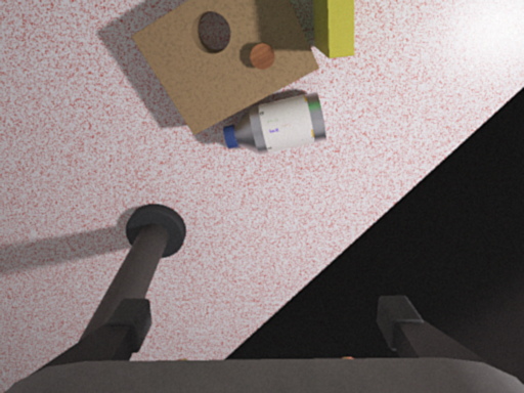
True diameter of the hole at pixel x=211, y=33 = 0.04m
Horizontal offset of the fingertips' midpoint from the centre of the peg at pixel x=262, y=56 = 0.05m
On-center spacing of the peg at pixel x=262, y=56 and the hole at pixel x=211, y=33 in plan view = 0.06m
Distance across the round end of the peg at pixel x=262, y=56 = 0.03m
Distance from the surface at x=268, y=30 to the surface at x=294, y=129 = 0.11m
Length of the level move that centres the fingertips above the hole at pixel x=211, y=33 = 0.09m
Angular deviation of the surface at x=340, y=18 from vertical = 90 deg
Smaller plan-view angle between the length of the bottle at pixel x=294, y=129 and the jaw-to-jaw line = 13 deg
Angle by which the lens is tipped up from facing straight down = 27 deg
